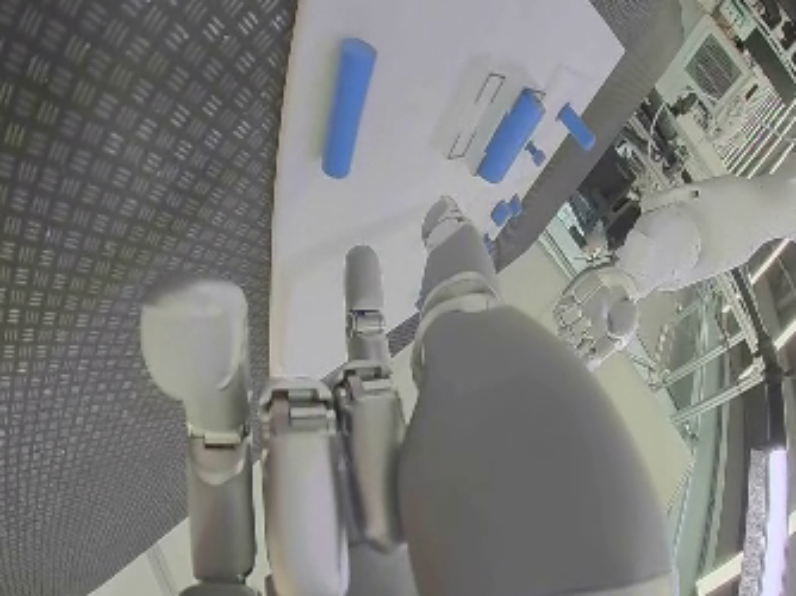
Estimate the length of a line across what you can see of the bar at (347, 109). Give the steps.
True size ≈ 5.0 cm
Edges: (335, 178), (359, 42)
Size in pixels = √((359 − 335)² + (178 − 42)²) = 138 px
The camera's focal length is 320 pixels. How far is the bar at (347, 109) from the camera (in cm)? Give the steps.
Distance from the camera = focal length × true size / size in pixels = 320 × 5.0 / 138 = 11.6 cm
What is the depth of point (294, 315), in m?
0.231
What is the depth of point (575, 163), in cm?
52.9
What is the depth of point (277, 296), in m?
0.199
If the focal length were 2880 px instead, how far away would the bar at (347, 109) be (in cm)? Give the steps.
Distance from the camera = focal length × true size / size in pixels = 2880 × 5.0 / 138 = 104.3 cm
